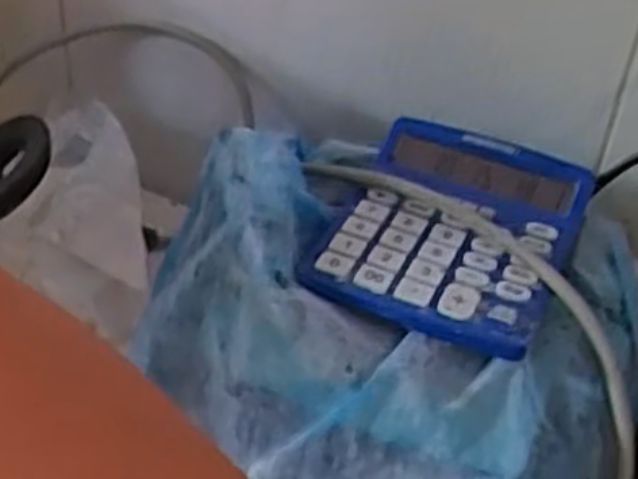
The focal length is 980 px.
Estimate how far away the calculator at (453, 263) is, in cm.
51.1
